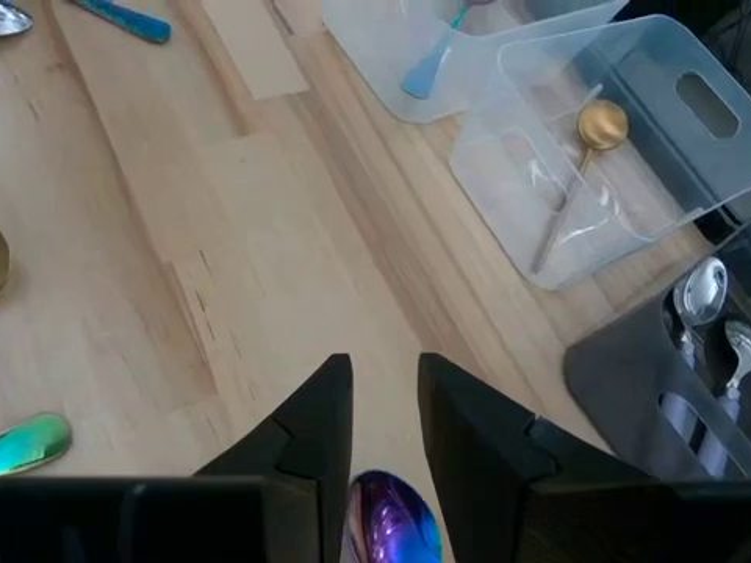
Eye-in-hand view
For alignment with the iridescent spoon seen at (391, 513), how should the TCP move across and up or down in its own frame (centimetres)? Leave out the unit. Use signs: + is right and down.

(0.9, 10.6)

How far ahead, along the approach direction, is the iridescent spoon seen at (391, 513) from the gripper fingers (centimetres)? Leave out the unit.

6.7

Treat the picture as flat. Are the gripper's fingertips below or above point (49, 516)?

above

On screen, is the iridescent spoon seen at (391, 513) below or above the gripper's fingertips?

below

